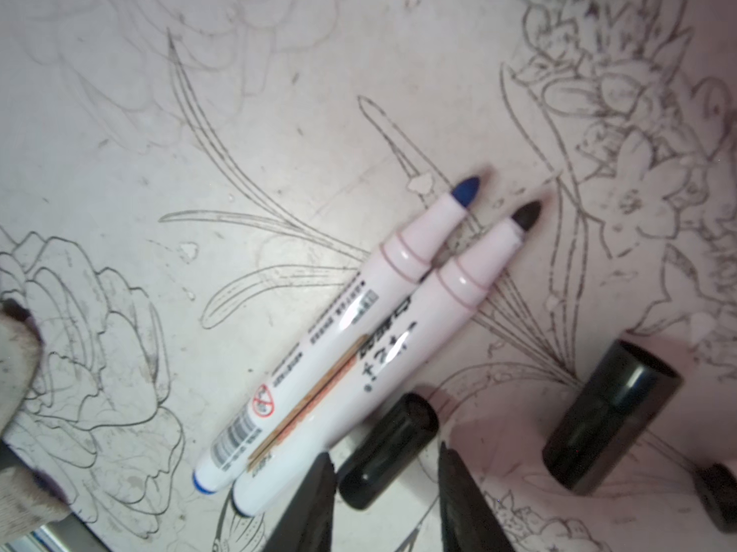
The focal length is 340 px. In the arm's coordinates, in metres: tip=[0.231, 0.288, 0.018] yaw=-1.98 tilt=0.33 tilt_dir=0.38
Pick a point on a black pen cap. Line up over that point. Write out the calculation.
Black pen cap: pixel (408, 426)
Going straight down, the gripper lands at: (386, 473)
Offset right in the picture ≈ 0.006 m
Offset up in the picture ≈ 0.016 m
Picture right, in the arm's axes = (cos(yaw), sin(yaw)) = (cos(-1.98), sin(-1.98)) = (-0.398, -0.917)
Picture up, in the arm's axes = (-sin(yaw), cos(yaw)) = (0.917, -0.398)
Move = offset right × picture right + offset up × picture up = 0.006 × (-0.398, -0.917) + 0.016 × (0.917, -0.398) = (0.012, -0.012) m
Target = tip + move = (0.231, 0.288) + (0.012, -0.012) = (0.243, 0.276) m
Length of the move = √(0.012² + (-0.012)²) = 0.017 m
Lined up before moving (within 0.02 m)? 0.017 < 0.02, so yes
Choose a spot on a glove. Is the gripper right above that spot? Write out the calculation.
Glove: pixel (2, 515)
Going straight down, the gripper lands at: (386, 473)
Offset right in the picture ≈ -0.195 m
Offset up in the picture ≈ -0.071 m
Picture right, in the arm's axes = (cos(yaw), sin(yaw)) = (cos(-1.98), sin(-1.98)) = (-0.398, -0.917)
Picture up, in the arm's axes = (-sin(yaw), cos(yaw)) = (0.917, -0.398)
Move = offset right × picture right + offset up × picture up = -0.195 × (-0.398, -0.917) + (-0.071) × (0.917, -0.398) = (0.013, 0.207) m
Target = tip + move = (0.231, 0.288) + (0.013, 0.207) = (0.244, 0.495) m
Length of the move = √(0.013² + 0.207²) = 0.207 m
Lined up (within 0.02 m)? 0.207 ≥ 0.02, so no
